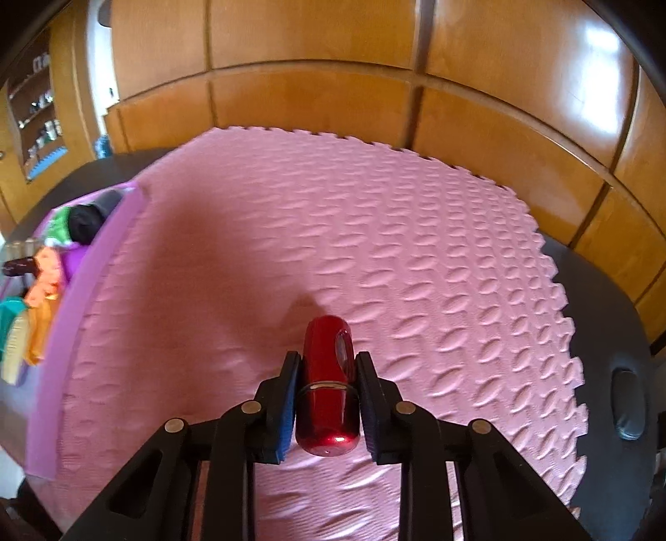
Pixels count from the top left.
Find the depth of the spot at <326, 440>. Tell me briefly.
Measured from the camera, the spot at <326, 440> is 87 mm away.

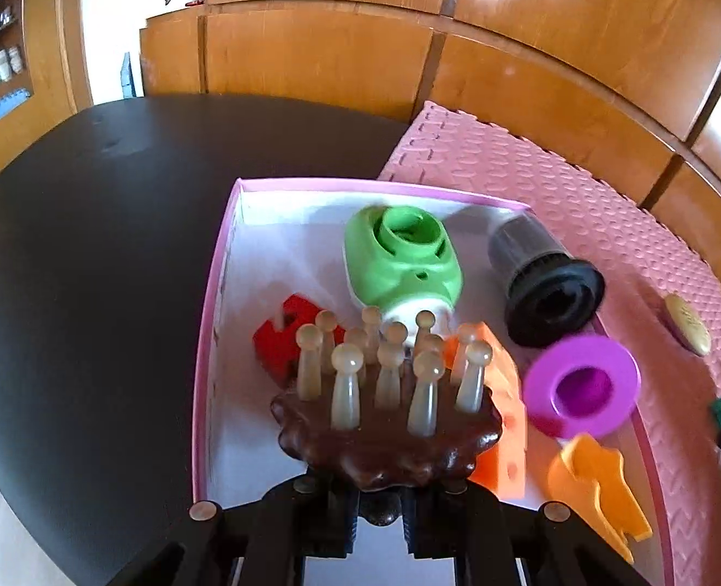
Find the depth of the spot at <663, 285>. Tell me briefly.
Measured from the camera, the spot at <663, 285> is 259 mm away.

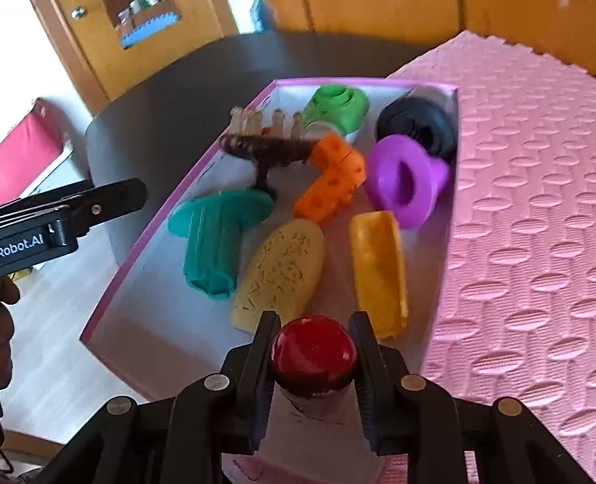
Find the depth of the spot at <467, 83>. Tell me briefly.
Measured from the camera, the spot at <467, 83> is 292 mm away.

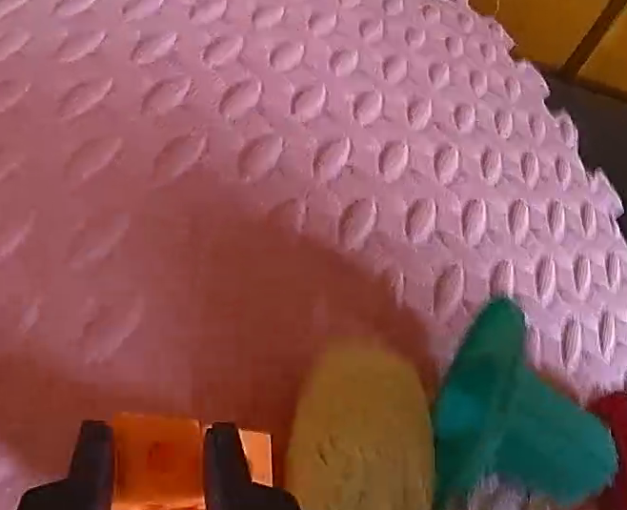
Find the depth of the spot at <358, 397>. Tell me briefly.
Measured from the camera, the spot at <358, 397> is 153 mm away.

